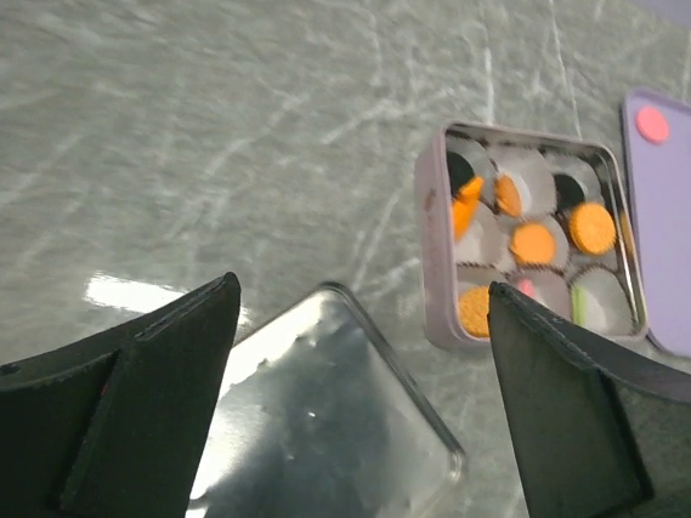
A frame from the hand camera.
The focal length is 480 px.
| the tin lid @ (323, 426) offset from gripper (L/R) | Left 3.6 centimeters |
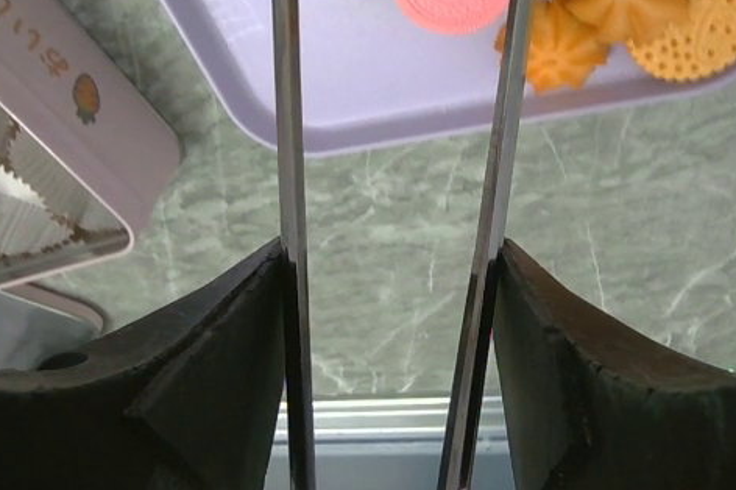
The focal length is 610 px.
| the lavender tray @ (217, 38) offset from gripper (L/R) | Left 7.6 centimeters |
